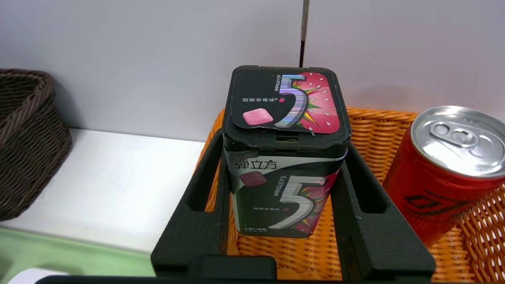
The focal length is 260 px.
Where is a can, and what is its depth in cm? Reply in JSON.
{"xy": [446, 169], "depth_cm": 13.9}
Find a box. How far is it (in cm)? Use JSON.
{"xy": [284, 157], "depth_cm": 9.1}
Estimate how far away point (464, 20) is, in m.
0.196
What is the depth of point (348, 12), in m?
0.206
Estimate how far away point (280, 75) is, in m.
0.110
